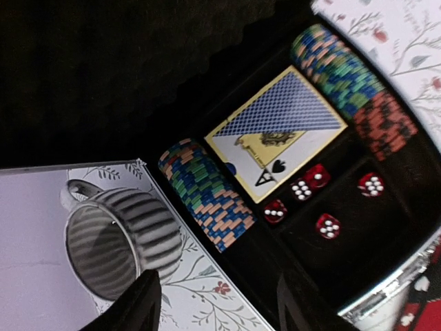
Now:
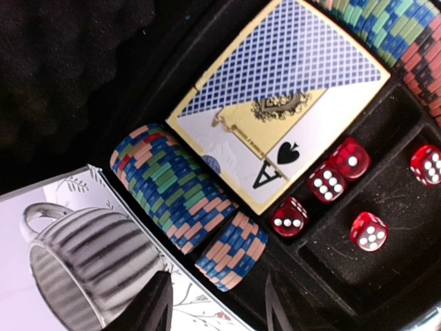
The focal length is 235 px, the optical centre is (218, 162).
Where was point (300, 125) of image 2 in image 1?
[288, 150]
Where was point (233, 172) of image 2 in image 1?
[243, 175]
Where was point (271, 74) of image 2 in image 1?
[274, 119]
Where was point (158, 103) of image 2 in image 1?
[201, 125]
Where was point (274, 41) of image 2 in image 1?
[279, 99]
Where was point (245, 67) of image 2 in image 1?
[259, 112]
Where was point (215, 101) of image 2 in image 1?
[238, 130]
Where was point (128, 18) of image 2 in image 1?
[196, 69]
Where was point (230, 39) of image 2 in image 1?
[253, 93]
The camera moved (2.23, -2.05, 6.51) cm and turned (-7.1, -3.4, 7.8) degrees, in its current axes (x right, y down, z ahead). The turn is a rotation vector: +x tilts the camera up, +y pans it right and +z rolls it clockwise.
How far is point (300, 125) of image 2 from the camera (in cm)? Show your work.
Same point in image 1: (288, 150)
Lens distortion: too large to triangulate
Depth ~ 9.8 cm
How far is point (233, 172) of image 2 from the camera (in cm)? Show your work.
Same point in image 1: (243, 175)
Lens distortion: small
Corrected for the turn = (243, 175) rotated by (7.1, 3.4, -7.8) degrees = (257, 141)
Disparity in y = 141 - 172 = -31 px
Pixels from centre = 141 - 162 = -21 px
Depth = (focal length * move down - pixels from centre * move ahead) / disparity = (235 * (-2.05) - (-21) * 6.51) / (-31) = (-481.75 - (-136.71)) / (-31) = -345.04 / (-31) = 11.1 cm
